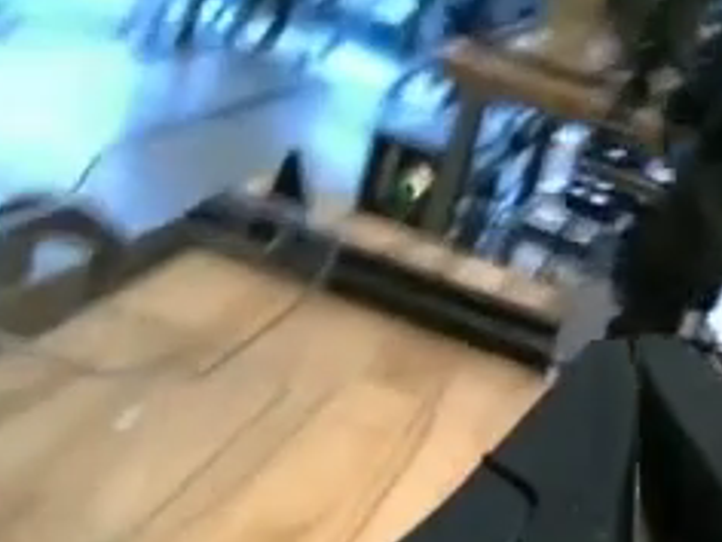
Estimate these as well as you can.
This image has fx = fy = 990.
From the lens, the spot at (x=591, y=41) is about 90 inches away.
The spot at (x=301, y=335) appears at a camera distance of 29 inches.
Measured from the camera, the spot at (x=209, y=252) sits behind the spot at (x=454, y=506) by 30 inches.
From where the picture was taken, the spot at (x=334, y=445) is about 25 inches away.
